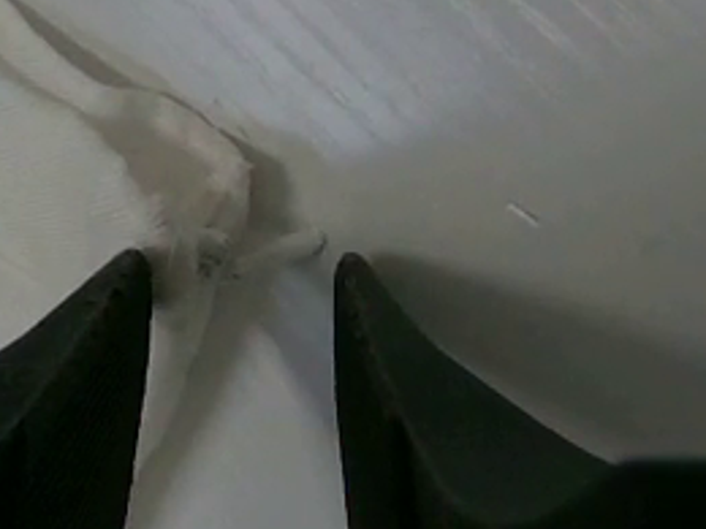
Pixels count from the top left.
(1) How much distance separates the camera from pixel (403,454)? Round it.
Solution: Roughly 8 centimeters
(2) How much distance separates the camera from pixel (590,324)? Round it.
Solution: Roughly 14 centimeters
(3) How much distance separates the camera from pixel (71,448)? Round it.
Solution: Roughly 10 centimeters
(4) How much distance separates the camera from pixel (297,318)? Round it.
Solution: Roughly 16 centimeters
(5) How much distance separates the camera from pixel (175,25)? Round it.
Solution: Roughly 15 centimeters
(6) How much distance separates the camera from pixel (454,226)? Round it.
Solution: Roughly 14 centimeters
